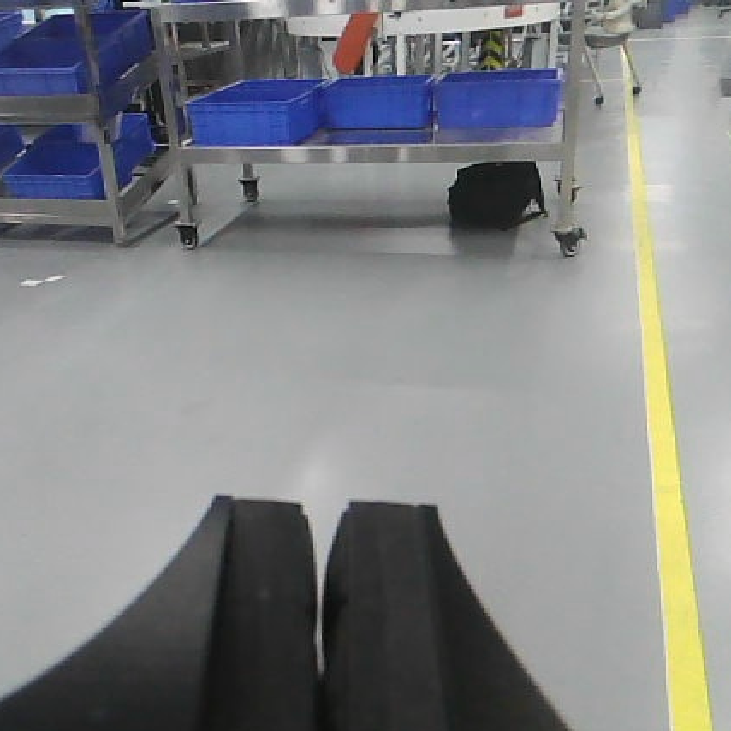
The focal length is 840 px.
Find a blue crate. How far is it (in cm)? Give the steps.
Position in the image: (252, 112)
Endpoints: (189, 112), (320, 112)
Apparent size = 320 - 189 = 131 px
Actual size ≈ 49.6 cm
Depth = focal length · actual size / apparent size = 840 · 49.6 / 131 = 318.0 cm
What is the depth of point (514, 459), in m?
1.776
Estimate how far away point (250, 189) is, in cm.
372.9
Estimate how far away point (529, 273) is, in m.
2.740
